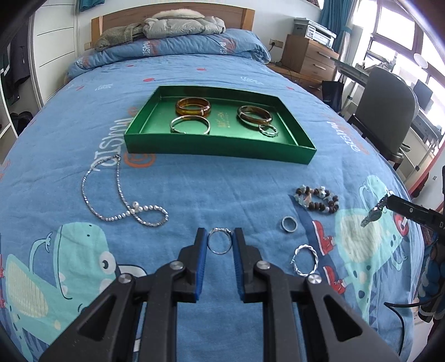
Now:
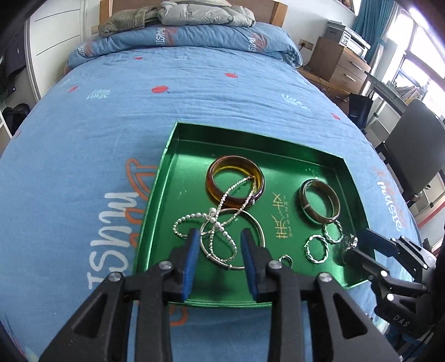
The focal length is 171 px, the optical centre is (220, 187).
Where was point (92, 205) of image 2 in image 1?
[106, 126]
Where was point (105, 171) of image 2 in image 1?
[115, 113]
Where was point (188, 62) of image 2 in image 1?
[169, 65]
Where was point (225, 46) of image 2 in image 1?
[200, 52]
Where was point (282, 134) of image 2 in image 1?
hidden
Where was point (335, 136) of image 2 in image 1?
[283, 96]
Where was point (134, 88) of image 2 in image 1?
[130, 81]
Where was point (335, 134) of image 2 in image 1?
[284, 95]
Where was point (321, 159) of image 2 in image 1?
[262, 101]
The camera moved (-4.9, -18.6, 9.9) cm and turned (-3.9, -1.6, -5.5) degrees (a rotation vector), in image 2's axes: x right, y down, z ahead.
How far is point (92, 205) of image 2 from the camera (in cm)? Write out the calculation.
Match in image 1: (106, 126)
Lens distortion: too large to triangulate
Depth by eye ≈ 17.1 cm
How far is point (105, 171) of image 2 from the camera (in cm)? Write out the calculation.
Match in image 1: (115, 113)
Lens distortion: too large to triangulate
Depth by eye ≈ 20.0 cm
